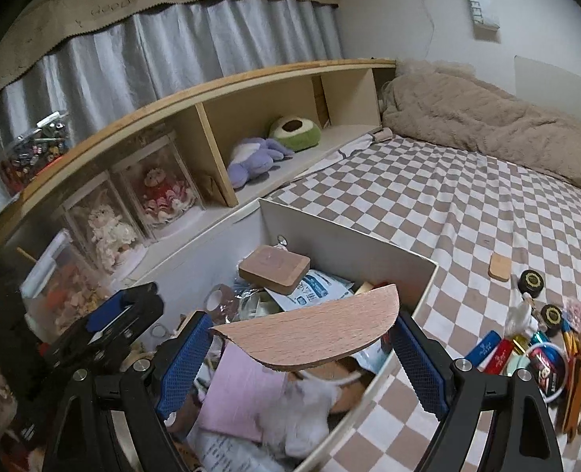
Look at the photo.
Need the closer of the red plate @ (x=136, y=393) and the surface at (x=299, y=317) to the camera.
I don't see a red plate.
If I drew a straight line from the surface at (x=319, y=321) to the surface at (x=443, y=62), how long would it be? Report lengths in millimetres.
About 1167 mm, straight-line.
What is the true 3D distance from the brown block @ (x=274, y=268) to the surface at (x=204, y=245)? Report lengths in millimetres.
My estimate is 101 mm.
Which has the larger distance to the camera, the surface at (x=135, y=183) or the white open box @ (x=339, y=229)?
It would be the surface at (x=135, y=183).
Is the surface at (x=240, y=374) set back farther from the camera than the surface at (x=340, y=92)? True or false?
False
